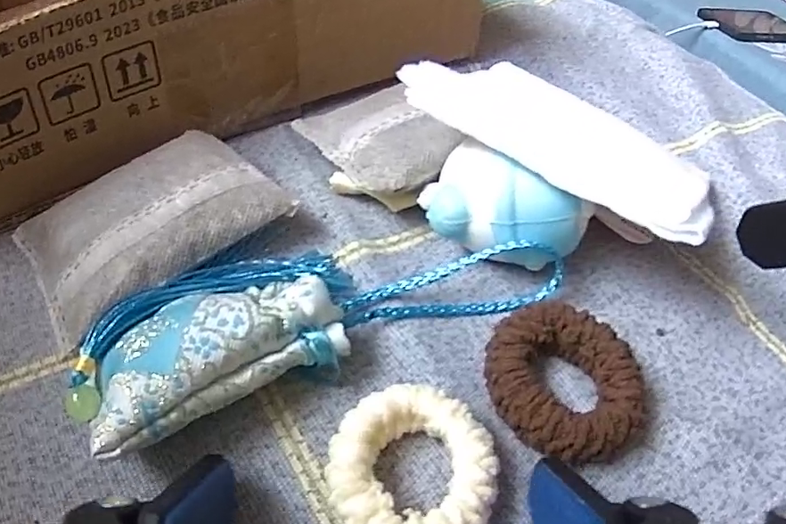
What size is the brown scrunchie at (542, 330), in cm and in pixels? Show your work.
Physical size: about 4.8 cm
Edge pixels: (502, 320), (626, 444)
Size in the image = sqrt((626 - 502)^2 + (444 - 320)^2) = 175 px
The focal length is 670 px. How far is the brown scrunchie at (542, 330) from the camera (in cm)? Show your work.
Distance = focal length * physical size / size in the image = 670 * 4.8 / 175 = 18.4 cm
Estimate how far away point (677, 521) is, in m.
0.09
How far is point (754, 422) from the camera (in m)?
0.18
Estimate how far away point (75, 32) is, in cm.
19.7
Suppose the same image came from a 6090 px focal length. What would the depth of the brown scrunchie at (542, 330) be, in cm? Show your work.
Distance = focal length * physical size / size in the image = 6090 * 4.8 / 175 = 167.0 cm
